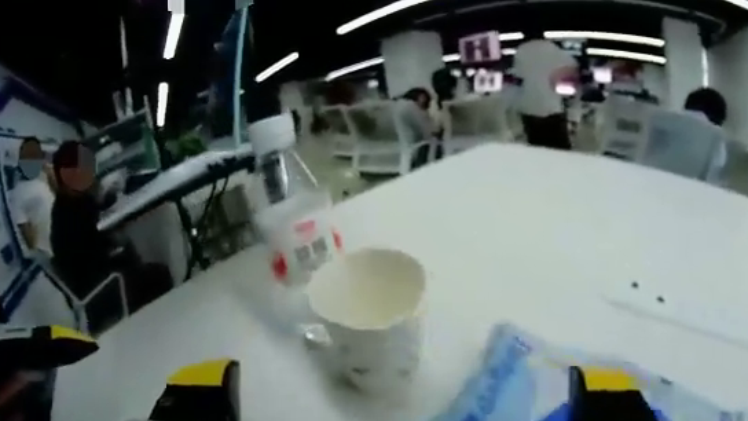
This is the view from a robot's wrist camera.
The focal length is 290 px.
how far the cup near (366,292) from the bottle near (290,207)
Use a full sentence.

The distance from the cup near (366,292) to the bottle near (290,207) is 7 cm.

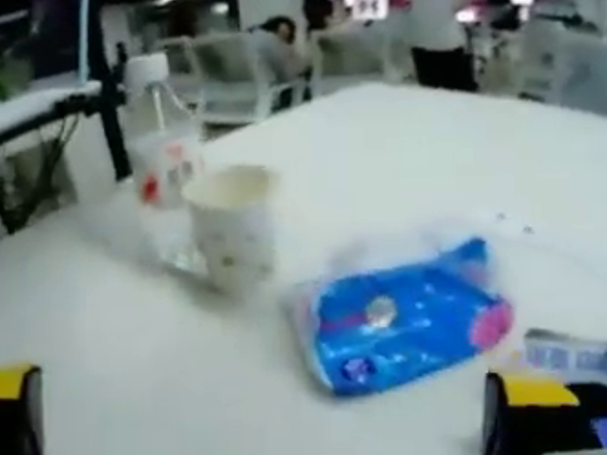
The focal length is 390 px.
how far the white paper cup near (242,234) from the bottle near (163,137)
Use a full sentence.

The distance from the white paper cup near (242,234) to the bottle near (163,137) is 9 cm.

